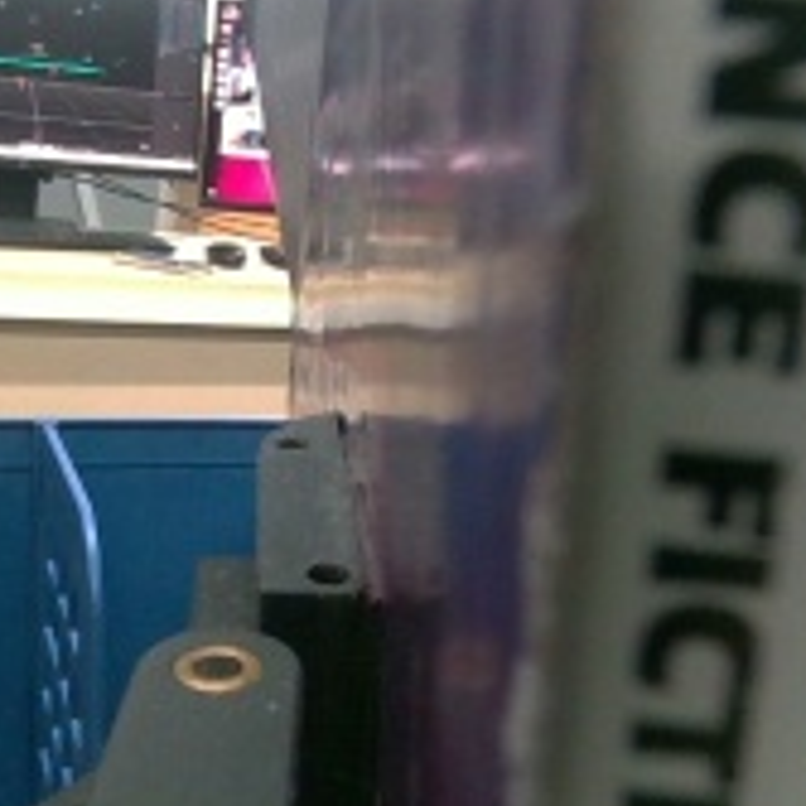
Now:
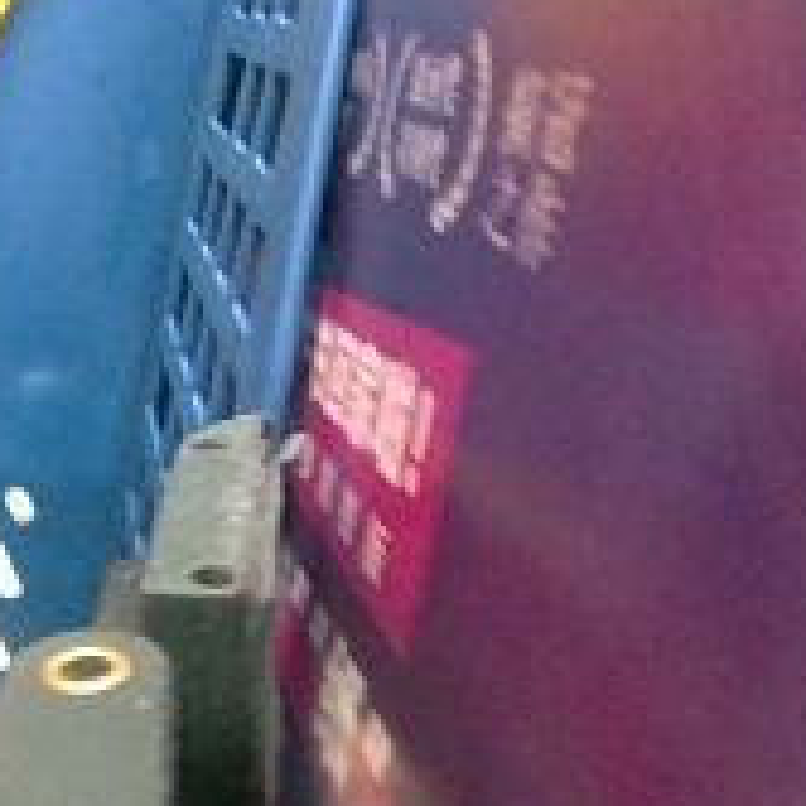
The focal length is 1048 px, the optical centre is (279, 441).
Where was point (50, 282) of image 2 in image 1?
out of view
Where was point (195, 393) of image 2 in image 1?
out of view
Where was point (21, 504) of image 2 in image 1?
out of view
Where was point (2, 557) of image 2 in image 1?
out of view
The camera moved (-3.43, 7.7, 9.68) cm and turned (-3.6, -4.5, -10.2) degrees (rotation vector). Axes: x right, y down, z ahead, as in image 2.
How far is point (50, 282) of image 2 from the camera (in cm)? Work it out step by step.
Match in image 1: out of view, so can't triangulate
Depth by eye ≈ 20.6 cm
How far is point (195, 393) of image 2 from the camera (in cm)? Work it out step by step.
Match in image 1: out of view, so can't triangulate
Depth by eye ≈ 16.1 cm
